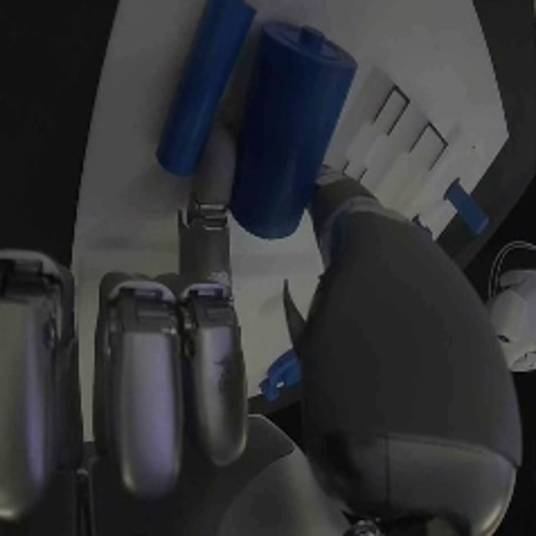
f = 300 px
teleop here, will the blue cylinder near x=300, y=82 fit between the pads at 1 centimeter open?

no

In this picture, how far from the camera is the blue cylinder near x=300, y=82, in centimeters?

about 8.5 centimeters

